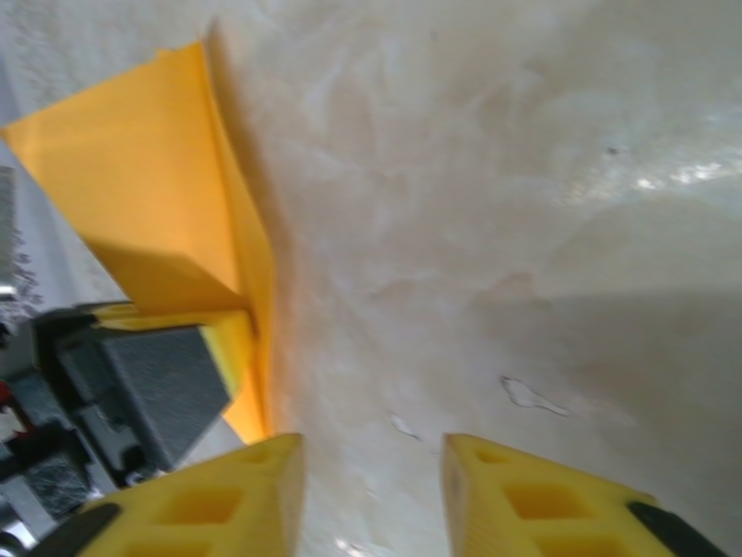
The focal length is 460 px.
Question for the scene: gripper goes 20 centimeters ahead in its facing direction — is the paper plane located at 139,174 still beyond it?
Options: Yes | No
No
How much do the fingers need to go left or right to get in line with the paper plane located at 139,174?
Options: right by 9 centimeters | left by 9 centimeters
left by 9 centimeters
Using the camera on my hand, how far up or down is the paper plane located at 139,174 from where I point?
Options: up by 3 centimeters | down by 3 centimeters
up by 3 centimeters
